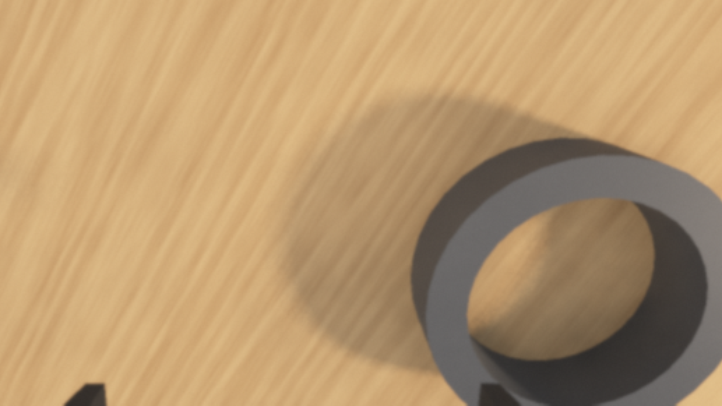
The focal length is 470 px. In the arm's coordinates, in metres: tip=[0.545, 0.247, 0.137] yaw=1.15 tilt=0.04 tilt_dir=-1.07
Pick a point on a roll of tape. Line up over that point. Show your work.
Roll of tape: pixel (669, 311)
Spot straight below the gripper: (299, 270)
Offset right in the image ≈ 0.129 m
Offset up in the image ≈ -0.008 m
Image right, in the arm's axes = (cos(yaw), sin(yaw)) = (cos(1.15), sin(1.15)) = (0.408, 0.913)
Image up, in the arm's axes = (-sin(yaw), cos(yaw)) = (-0.913, 0.408)
Move = offset right · image right + offset up · image up = 0.129 · (0.408, 0.913) + (-0.008) · (-0.913, 0.408) = (0.060, 0.115) m
Target = tip + move = (0.545, 0.247) + (0.060, 0.115) = (0.605, 0.362) m
Distance to move = √(0.060² + 0.115²) = 0.130 m
Lined up already (within 0.02 m)? 0.130 ≥ 0.02, so no
